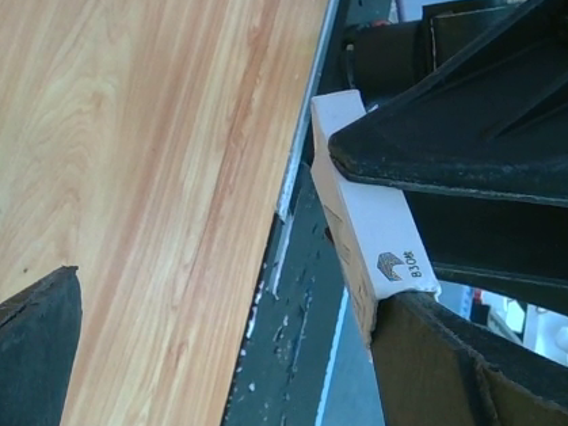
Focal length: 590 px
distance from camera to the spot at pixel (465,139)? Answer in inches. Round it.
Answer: 6
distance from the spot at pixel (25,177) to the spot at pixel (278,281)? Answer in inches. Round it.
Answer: 9
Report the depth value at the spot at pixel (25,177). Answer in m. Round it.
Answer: 0.25
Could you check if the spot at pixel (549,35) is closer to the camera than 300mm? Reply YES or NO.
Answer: YES
